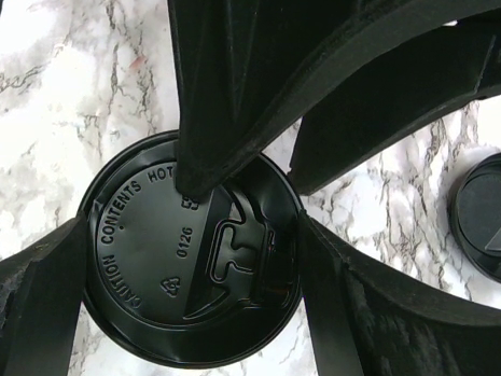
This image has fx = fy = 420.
Is the black plastic lid at column 500, row 209 at a distance of less than 60 cm from the tips of the gripper fingers? yes
